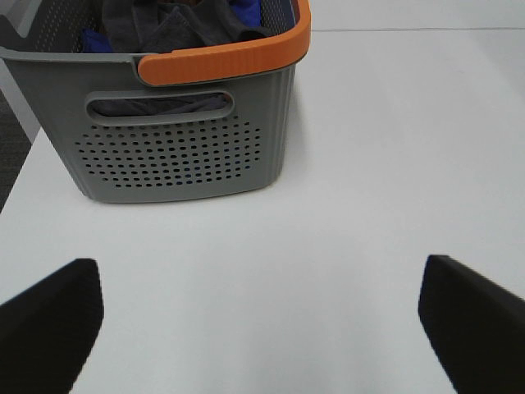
If the robot shifts sideways to the camera's left, does it go toward or away from the towel seen at (165, 28)?
Toward.
If someone looks at a mirrored copy of this photo, which side, left or right, should they search for the towel seen at (165, 28)?
Right.
